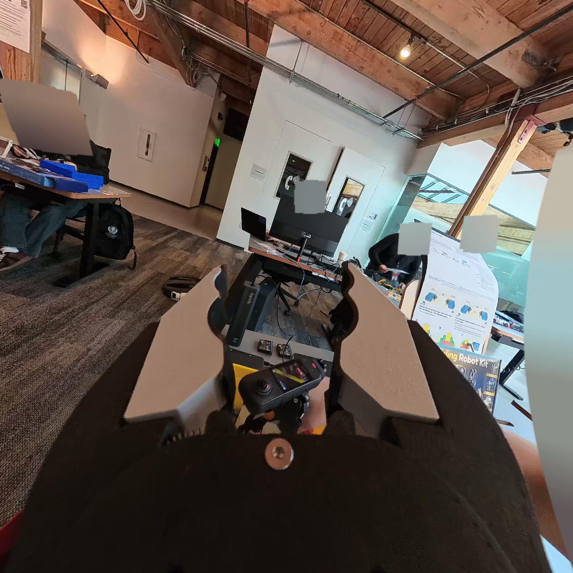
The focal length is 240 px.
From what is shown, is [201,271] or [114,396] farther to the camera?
[201,271]

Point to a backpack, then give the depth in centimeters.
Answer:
(114, 232), 213.9 centimeters

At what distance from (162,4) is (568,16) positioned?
14.548 ft

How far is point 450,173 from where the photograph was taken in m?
4.098

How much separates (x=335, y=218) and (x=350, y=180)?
3136mm

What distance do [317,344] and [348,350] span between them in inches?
92.56

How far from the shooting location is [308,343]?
230.4cm

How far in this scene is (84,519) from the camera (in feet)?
0.139

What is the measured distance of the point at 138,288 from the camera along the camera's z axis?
2.123 m

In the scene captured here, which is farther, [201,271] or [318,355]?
[201,271]

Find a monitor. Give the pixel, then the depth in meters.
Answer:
(307,229), 1.823 meters

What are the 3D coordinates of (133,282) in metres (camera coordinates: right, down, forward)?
(-1.392, -0.039, 2.193)

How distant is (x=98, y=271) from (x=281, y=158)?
3368mm

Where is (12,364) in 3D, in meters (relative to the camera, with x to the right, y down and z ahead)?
(-1.276, 0.366, 1.122)

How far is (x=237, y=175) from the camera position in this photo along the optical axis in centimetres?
422.9

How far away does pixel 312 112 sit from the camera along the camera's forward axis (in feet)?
13.168

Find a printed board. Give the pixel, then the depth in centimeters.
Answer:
(459,294), 69.4 centimeters

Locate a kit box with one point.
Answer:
(474, 378)

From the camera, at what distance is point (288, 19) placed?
10.126 ft

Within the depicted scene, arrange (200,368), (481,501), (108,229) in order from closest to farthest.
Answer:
(481,501) < (200,368) < (108,229)

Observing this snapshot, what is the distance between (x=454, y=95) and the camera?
3.629 meters
